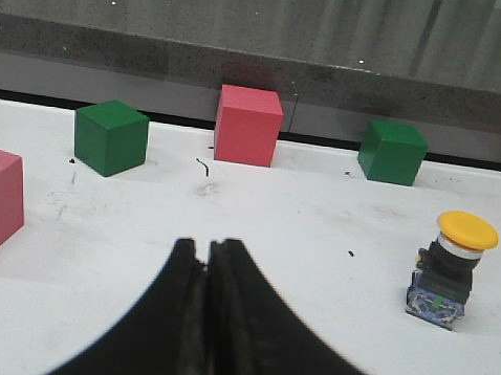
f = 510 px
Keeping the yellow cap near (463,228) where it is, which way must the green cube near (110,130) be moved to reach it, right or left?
right
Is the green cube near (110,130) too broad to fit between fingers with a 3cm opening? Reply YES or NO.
YES
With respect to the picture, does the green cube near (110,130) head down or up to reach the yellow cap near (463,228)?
down
